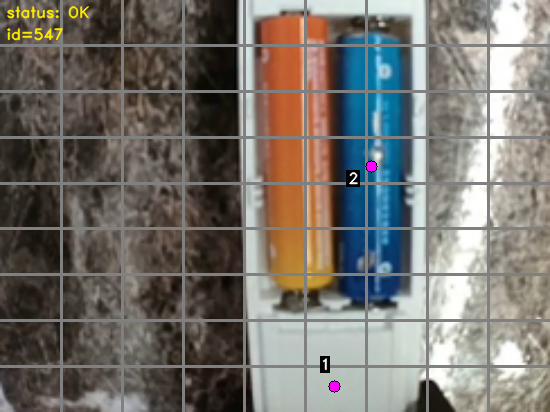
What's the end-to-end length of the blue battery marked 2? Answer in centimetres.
4.2 cm
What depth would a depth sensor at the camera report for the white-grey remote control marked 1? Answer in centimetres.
7.8 cm
